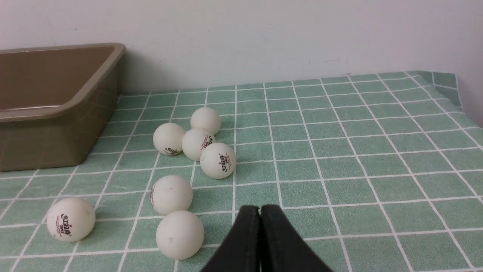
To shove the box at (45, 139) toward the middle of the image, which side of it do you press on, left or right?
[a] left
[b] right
a
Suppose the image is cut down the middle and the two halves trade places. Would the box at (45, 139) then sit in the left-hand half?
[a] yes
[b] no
b
